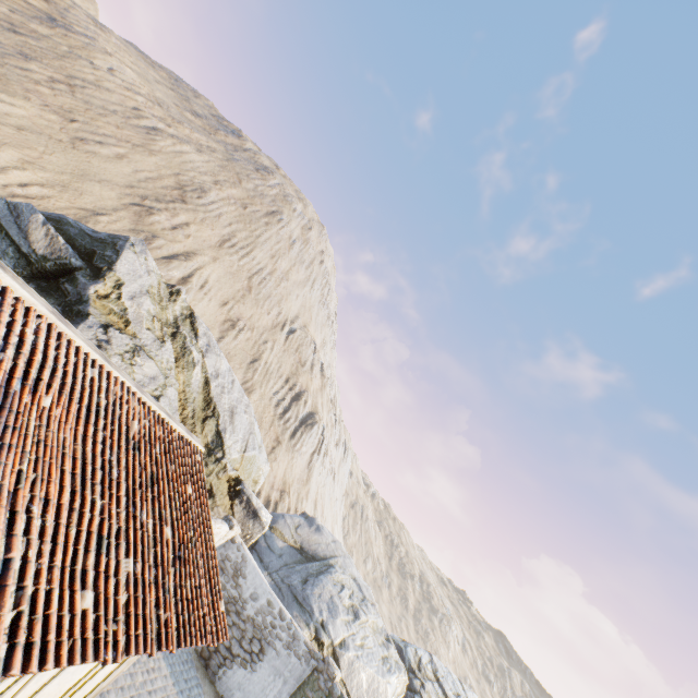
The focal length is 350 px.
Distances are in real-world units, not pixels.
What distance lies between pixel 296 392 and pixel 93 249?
1333 inches

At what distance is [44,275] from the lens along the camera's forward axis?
13258 millimetres

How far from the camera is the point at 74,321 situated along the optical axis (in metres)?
11.5

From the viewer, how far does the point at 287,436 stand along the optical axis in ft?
133

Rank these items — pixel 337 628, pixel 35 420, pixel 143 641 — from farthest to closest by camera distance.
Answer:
pixel 337 628 → pixel 143 641 → pixel 35 420

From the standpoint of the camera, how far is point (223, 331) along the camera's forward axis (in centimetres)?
3859

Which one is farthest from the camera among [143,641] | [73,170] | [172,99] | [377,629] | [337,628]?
[172,99]

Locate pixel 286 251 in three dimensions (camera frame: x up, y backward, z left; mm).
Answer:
(17026, -60875, 10938)

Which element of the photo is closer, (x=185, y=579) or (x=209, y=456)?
(x=185, y=579)

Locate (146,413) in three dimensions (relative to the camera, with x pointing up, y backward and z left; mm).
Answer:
(-1296, -6969, 4040)

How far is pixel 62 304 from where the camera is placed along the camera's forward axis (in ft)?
40.7

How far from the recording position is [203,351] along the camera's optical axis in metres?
16.6

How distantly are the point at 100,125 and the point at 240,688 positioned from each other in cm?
4635

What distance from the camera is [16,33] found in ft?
108

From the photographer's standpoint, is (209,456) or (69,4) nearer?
(209,456)

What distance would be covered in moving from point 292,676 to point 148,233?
34874 millimetres

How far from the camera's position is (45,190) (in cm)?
2584

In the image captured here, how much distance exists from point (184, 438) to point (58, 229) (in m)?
13.8

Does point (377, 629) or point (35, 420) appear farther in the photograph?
point (377, 629)

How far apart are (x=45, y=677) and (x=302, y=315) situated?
58.5 meters

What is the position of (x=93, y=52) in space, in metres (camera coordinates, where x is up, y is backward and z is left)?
(34.41, -40.56, 29.72)

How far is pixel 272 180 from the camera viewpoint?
66.8m

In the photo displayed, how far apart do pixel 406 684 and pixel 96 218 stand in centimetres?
3703
